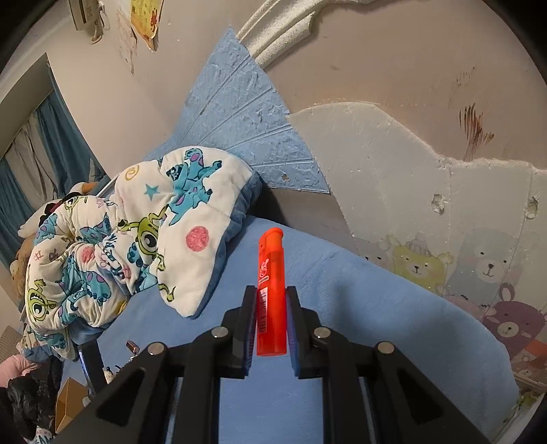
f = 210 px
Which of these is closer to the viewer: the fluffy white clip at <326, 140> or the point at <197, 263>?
I can't tell, because I don't see any fluffy white clip.
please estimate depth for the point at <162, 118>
around 1012 millimetres
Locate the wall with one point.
<410, 171>
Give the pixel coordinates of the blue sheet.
<376, 307>
